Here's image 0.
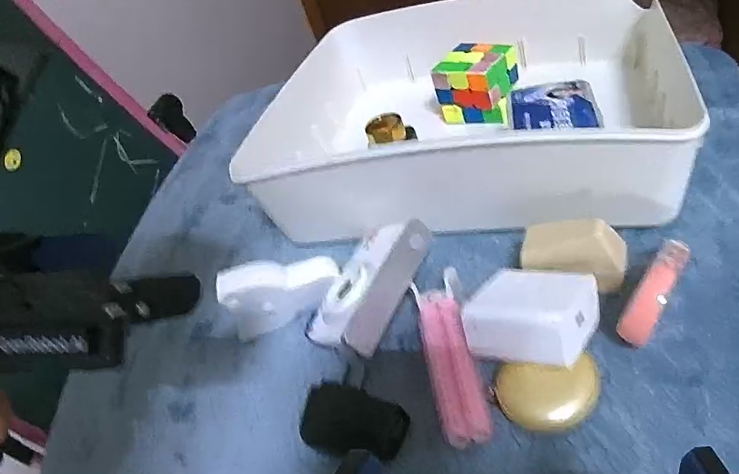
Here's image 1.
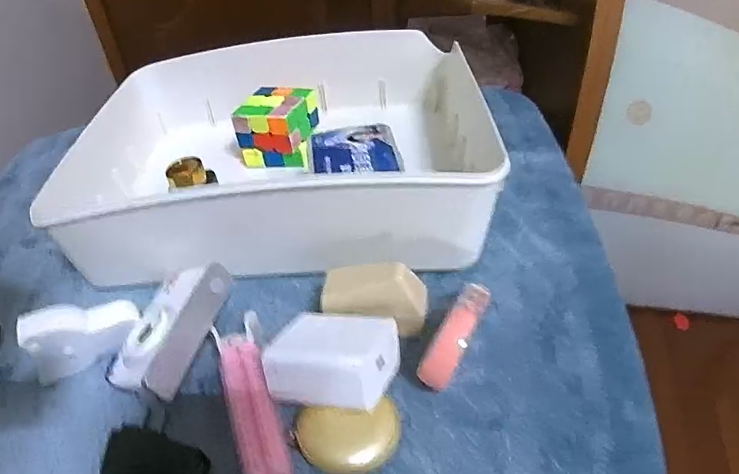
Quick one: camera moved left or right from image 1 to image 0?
Left.
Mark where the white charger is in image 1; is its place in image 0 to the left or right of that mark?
Right.
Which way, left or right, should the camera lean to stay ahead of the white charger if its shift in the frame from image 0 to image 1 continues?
Left.
